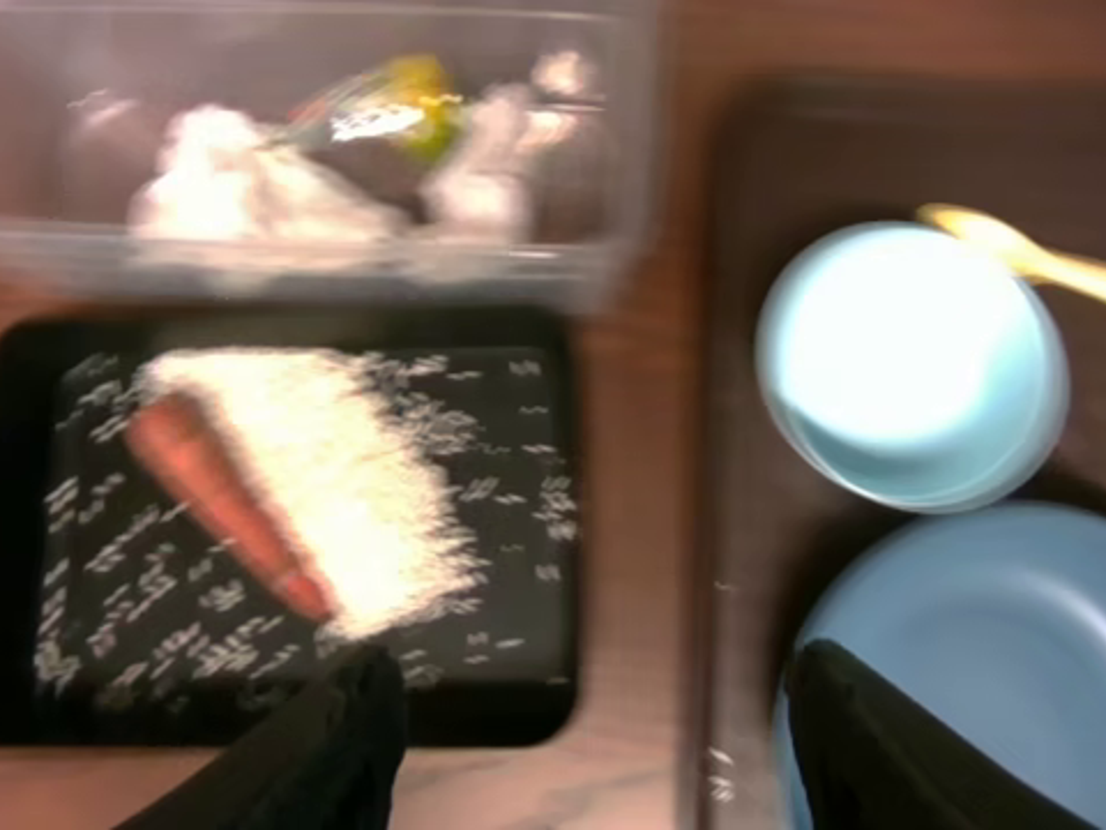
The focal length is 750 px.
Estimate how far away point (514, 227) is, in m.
0.347
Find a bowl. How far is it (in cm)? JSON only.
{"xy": [913, 372], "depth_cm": 35.6}
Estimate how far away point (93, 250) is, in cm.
31.7
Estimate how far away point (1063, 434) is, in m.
0.352
